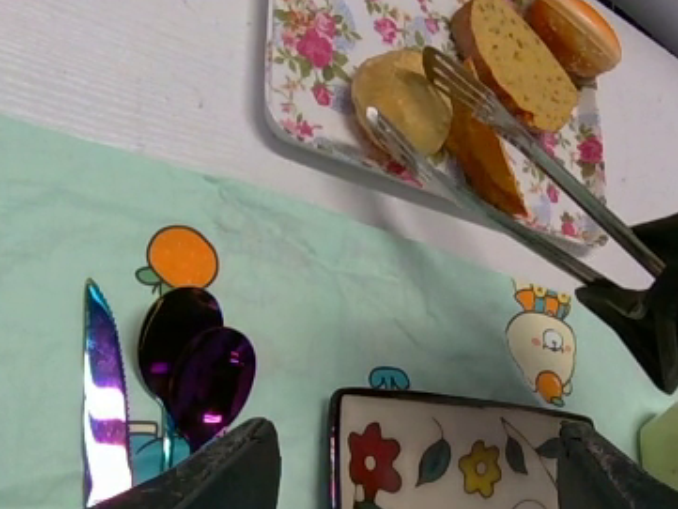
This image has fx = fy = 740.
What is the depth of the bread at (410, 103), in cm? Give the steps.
Physical span ≈ 6.0 cm
Opposite edges: (354, 103), (451, 103)
Span in pixels = 451 - 354 = 97 px
Depth = focal length · physical span / span in pixels = 740 · 6.0 / 97 = 45.8 cm
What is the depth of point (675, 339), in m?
0.333
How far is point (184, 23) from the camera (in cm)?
39.5
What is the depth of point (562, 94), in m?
0.560
